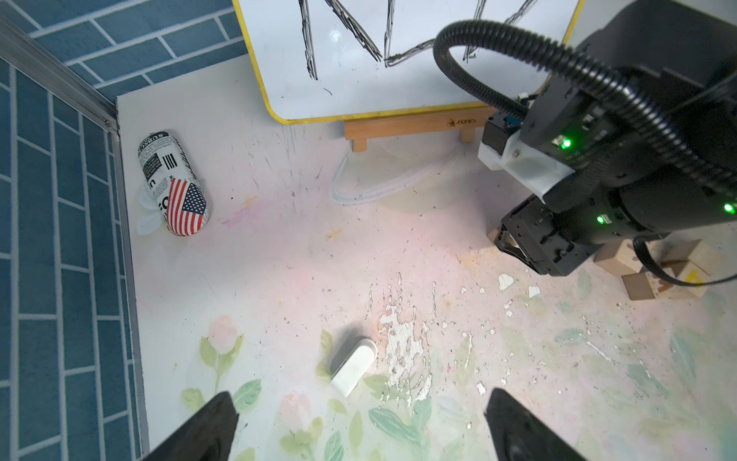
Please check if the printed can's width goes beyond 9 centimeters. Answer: No
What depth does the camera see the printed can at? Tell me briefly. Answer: Roughly 35.2 centimeters from the viewpoint.
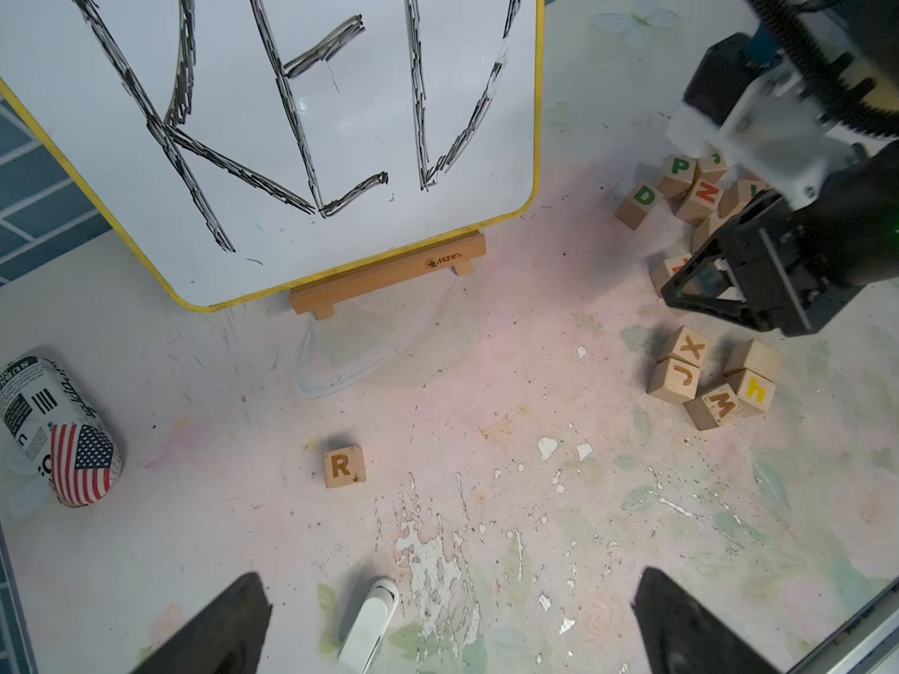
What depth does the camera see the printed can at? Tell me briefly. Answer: Roughly 34.4 centimeters from the viewpoint.
